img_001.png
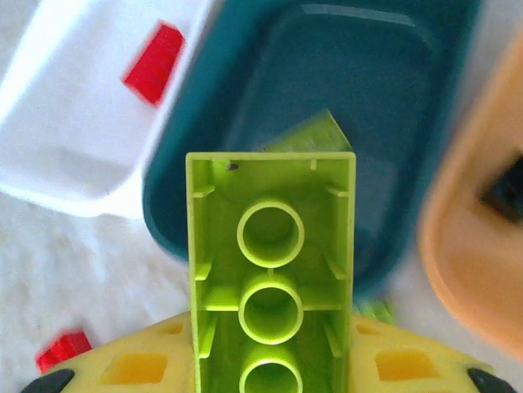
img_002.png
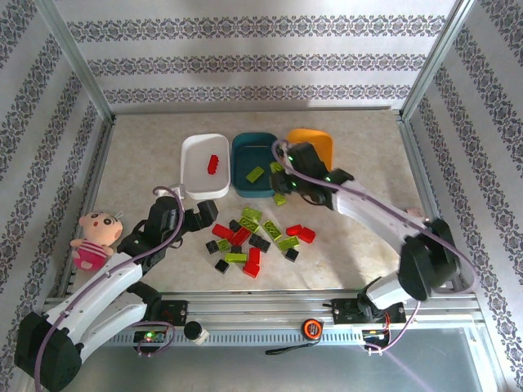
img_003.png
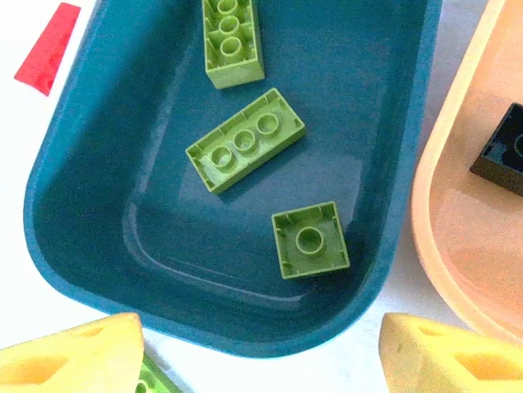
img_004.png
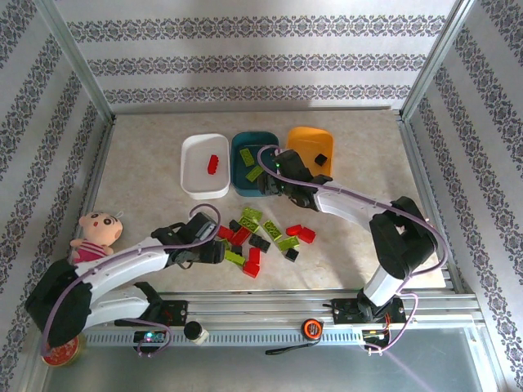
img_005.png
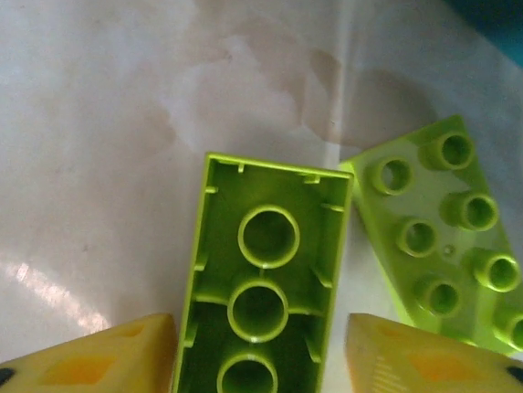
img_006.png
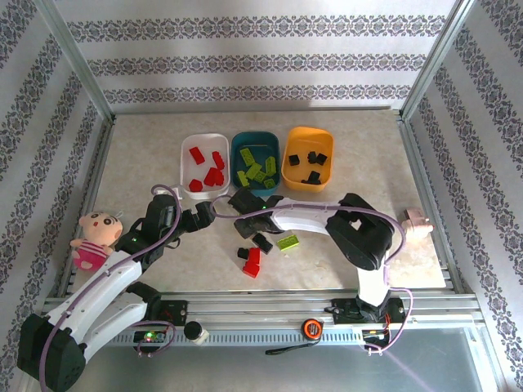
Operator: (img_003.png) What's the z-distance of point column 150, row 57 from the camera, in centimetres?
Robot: 22.1
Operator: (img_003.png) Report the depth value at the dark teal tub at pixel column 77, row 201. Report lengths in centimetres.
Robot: 18.5
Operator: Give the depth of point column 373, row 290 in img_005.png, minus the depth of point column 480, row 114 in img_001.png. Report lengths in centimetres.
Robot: -8.6
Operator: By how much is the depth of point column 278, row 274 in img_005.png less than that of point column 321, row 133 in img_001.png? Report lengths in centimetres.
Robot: 17.7
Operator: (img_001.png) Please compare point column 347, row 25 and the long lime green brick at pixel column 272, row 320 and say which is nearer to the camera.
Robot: long lime green brick at pixel column 272, row 320
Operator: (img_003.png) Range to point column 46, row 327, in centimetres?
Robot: 21.8
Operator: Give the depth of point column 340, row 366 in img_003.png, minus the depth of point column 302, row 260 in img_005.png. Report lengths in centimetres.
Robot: 8.9
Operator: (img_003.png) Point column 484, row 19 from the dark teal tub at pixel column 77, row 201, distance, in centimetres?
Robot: 20.0
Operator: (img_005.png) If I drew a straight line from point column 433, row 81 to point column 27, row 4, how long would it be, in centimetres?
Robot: 11.0
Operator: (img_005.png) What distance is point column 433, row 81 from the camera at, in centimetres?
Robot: 9.9
